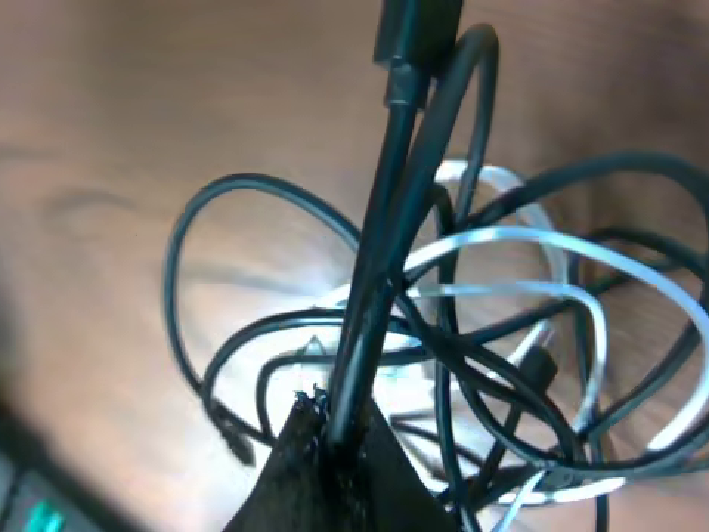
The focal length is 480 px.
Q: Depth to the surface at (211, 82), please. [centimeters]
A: ~28.3 centimeters
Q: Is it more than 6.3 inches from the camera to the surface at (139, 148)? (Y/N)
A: Y
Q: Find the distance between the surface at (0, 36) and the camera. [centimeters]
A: ~33.7 centimeters
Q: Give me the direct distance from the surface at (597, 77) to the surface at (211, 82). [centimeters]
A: ~20.6 centimeters
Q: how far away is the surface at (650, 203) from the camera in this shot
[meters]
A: ~0.217 meters
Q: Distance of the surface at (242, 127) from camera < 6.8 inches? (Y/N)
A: N
